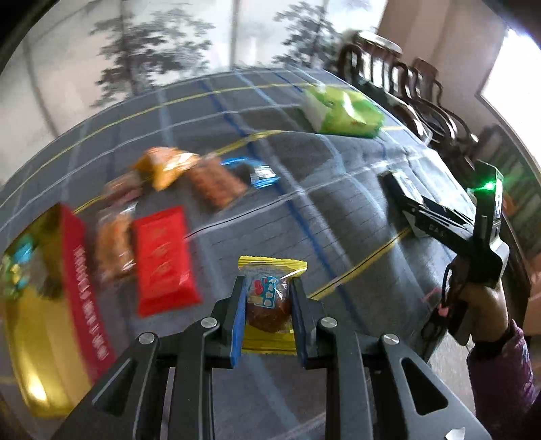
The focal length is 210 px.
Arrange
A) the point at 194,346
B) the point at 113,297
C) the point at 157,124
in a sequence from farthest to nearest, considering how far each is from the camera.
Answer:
the point at 157,124
the point at 113,297
the point at 194,346

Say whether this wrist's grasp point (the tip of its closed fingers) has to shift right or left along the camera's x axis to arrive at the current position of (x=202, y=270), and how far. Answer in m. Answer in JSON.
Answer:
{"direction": "left", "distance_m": 0.065}

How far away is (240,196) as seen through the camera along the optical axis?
0.238 meters

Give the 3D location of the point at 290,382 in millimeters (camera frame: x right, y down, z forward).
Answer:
(19, 135, 149)

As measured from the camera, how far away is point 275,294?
0.108m

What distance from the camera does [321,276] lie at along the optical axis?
0.661ft

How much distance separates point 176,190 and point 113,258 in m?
0.112

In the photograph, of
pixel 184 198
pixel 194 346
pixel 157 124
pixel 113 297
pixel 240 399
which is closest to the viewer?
pixel 194 346

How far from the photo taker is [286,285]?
0.371ft

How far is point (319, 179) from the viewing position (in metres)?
0.261

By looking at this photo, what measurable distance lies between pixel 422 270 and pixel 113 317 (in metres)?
0.367

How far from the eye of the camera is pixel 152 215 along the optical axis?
20.4 centimetres

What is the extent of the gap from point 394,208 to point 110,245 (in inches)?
14.14

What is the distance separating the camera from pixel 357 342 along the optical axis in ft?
0.206

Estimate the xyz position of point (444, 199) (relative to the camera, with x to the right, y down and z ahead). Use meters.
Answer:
(0.336, -0.059, 0.293)

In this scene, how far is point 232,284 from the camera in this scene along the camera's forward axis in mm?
189

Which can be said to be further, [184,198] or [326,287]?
[184,198]

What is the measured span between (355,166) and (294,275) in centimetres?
23.4

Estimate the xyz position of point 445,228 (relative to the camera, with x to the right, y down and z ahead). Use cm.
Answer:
(18.5, -0.1, 16.1)

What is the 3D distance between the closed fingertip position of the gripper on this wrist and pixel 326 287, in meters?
0.089

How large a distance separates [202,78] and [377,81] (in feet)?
4.384

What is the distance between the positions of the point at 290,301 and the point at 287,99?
419mm

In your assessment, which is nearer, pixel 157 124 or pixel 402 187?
pixel 402 187

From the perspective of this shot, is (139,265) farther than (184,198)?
No

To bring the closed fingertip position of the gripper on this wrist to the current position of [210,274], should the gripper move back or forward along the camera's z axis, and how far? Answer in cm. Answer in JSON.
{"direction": "forward", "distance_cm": 6.1}

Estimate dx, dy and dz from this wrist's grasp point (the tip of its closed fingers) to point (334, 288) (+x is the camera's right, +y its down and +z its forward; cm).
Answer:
(6.6, 2.4, 6.6)

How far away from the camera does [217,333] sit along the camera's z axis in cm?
7.3
